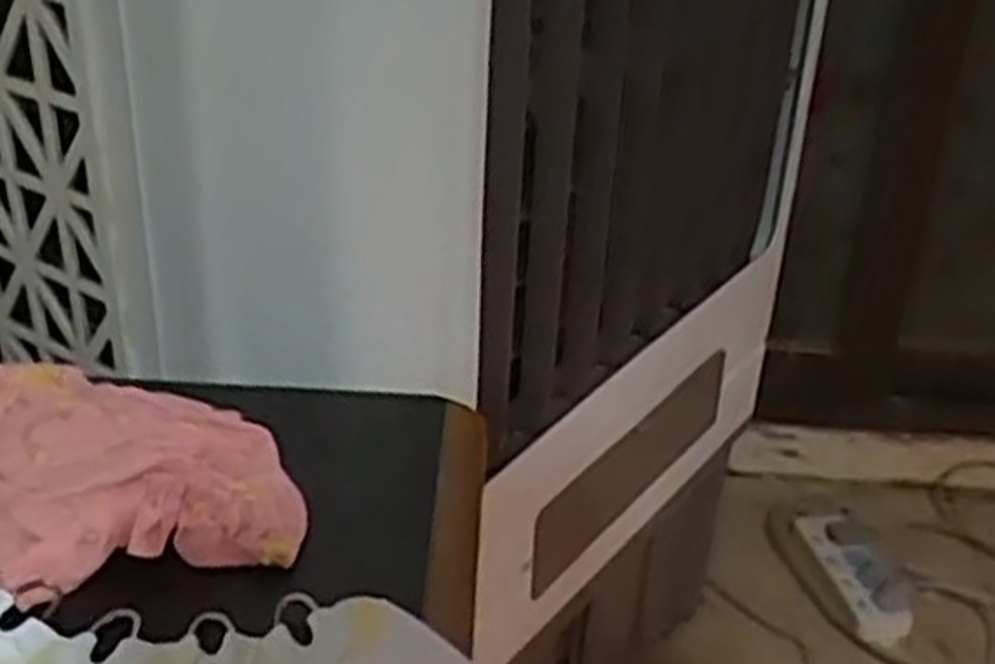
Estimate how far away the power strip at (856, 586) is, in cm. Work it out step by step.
Edge pixels: (819, 513), (897, 642)
Actual span: about 17.0 cm
Span in pixels = sqrt((897 - 819)^2 + (642 - 513)^2) = 151 px
Focal length: about 1250 px
Depth = focal length * actual span / span in pixels = 1250 * 17.0 / 151 = 140.7 cm
